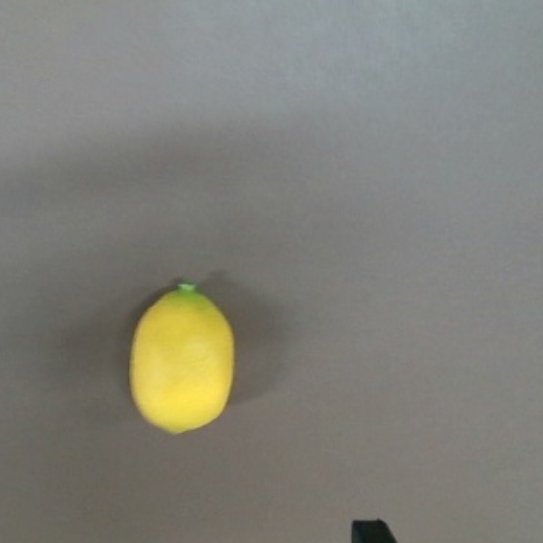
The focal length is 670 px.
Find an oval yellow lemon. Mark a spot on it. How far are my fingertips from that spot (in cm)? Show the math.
Where the fingertips would meet: at (156, 531), depth ≈ 16.4 cm
Oval yellow lemon: at (183, 347), depth ≈ 39.3 cm
Forward = object depth - fingertip depth = 39.3 - 16.4 = 22.9 cm
Right of the fingertips ≈ 0.1 cm
Down from the fingertips ≈ -2.5 cm
Straight-line distance = √(forward² + right² + down²) = √(22.9² + 0.1² + (-2.5)²) = 23.0 cm
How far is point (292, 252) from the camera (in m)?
0.426
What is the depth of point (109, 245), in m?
0.433
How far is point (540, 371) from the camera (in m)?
0.437
